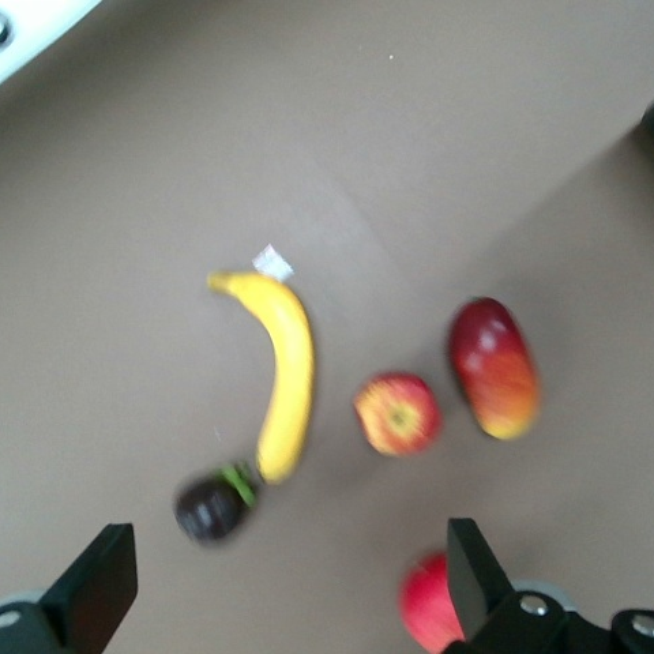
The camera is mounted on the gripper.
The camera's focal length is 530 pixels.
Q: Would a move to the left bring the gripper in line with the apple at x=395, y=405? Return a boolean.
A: False
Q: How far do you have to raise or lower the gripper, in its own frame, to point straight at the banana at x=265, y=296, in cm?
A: It's 6.8 cm up.
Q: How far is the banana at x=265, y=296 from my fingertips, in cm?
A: Around 31.0 cm to the banana at x=265, y=296.
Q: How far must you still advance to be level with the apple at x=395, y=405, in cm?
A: 26.2 cm more.
